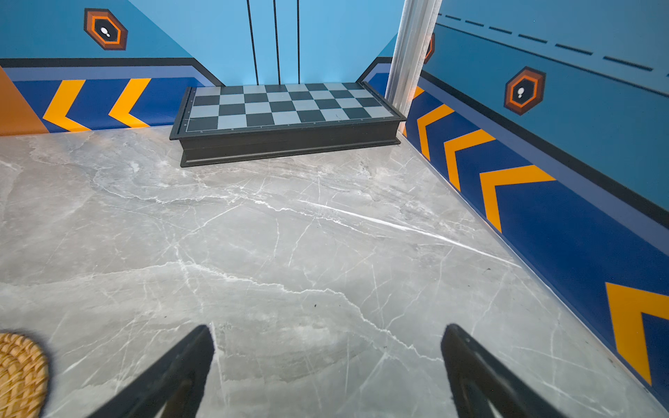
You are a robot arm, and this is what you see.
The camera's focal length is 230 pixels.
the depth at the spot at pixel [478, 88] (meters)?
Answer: 0.32 meters
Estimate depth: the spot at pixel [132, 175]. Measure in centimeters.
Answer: 28 centimeters
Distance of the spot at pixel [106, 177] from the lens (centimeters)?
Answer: 27 centimeters
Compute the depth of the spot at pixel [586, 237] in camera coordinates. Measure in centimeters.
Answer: 23 centimeters
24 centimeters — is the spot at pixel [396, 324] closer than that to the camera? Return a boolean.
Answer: True
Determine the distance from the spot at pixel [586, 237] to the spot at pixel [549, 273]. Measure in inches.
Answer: 2 inches
